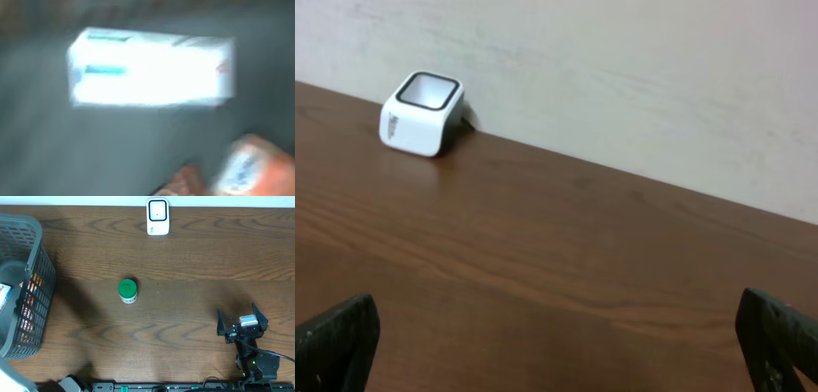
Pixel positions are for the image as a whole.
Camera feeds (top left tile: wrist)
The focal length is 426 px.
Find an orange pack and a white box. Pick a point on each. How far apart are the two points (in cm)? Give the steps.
Orange pack: at (265, 180), depth ≈ 35.8 cm
White box: at (150, 70), depth ≈ 35.2 cm
Offset in the image plane ≈ 13.4 cm
Depth offset = 35.8 − 35.2 = 0.6 cm
Straight-line distance = √(offset in the image plane² + depth offset²) = √(13.4² + 0.6²) = 13.4 cm
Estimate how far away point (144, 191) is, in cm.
35.8
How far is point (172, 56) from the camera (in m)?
0.36
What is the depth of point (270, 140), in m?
0.38
